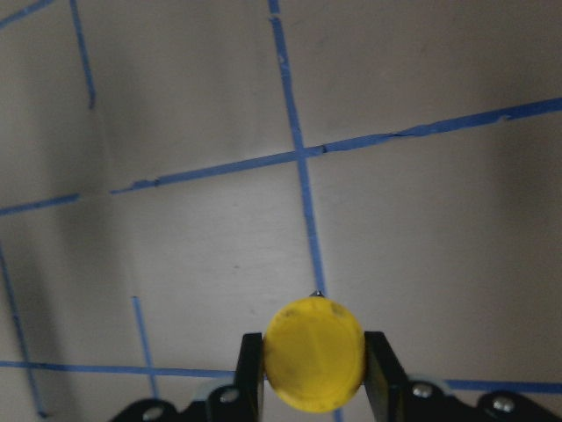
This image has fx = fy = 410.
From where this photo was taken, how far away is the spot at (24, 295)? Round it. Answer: approx. 60cm
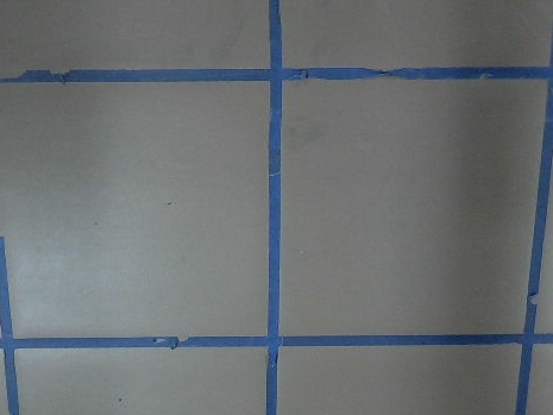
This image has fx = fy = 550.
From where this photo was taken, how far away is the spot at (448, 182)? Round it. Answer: approx. 50cm
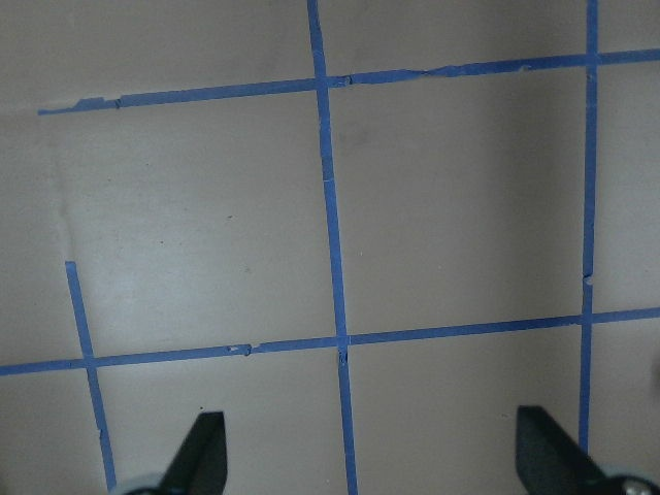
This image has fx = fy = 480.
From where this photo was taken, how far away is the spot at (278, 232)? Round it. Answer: approx. 45cm
